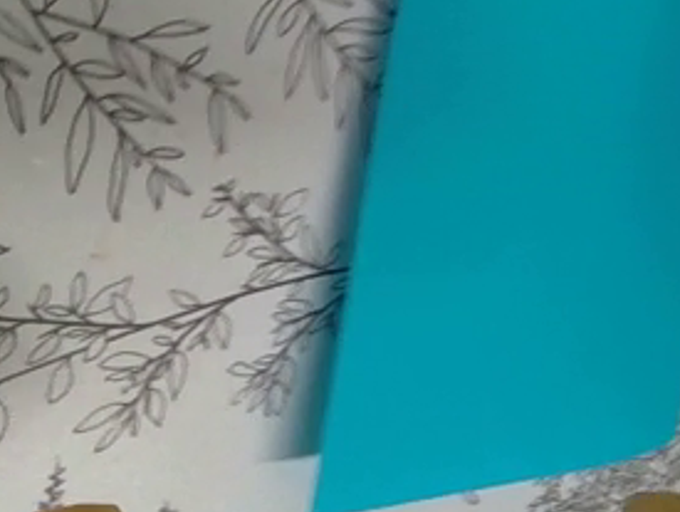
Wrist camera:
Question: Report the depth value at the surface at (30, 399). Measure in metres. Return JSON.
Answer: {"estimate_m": 0.114}

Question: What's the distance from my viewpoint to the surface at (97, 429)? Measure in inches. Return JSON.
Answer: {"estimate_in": 4.8}

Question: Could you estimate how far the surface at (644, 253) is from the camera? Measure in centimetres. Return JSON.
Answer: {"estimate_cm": 18.0}

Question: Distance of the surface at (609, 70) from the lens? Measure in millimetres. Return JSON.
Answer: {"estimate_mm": 157}

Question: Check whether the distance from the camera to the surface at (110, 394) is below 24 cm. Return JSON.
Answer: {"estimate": true}

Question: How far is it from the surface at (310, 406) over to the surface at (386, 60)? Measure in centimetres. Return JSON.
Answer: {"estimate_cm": 5.1}

